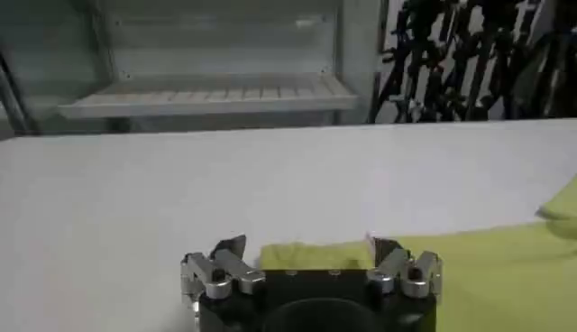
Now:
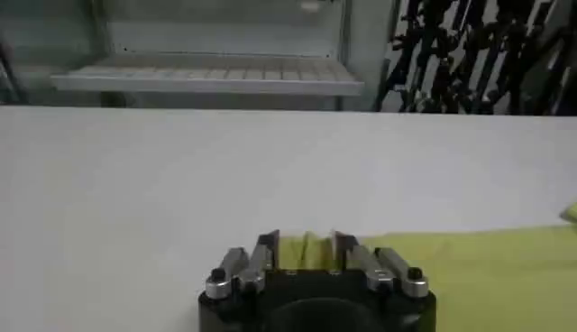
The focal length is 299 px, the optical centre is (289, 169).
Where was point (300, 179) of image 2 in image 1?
[296, 191]
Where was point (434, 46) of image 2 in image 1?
[424, 57]
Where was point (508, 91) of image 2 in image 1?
[500, 96]
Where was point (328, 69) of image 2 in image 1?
[324, 85]
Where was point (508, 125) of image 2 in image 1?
[496, 130]
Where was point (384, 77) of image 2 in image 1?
[377, 89]
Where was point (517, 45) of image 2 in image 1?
[506, 51]
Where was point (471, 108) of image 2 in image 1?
[466, 114]
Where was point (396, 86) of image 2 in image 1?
[390, 96]
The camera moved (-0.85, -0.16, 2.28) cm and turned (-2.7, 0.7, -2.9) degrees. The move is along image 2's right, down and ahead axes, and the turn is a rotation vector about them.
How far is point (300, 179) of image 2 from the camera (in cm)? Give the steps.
Match in image 1: (296, 191)
Lens distortion: small
With the camera's turn undone = (296, 191) rotated by (2.7, -0.7, 2.9) degrees = (292, 177)
Shift in x = 292 - 300 = -8 px, too small to triangulate
Depth ≈ 31.3 cm
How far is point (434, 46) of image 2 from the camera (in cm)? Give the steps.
Match in image 1: (424, 57)
Lens distortion: small
With the camera's turn undone = (424, 57) rotated by (2.7, -0.7, 2.9) degrees = (428, 48)
Shift in x = 428 - 434 = -6 px, too small to triangulate
Depth ≈ 94.2 cm
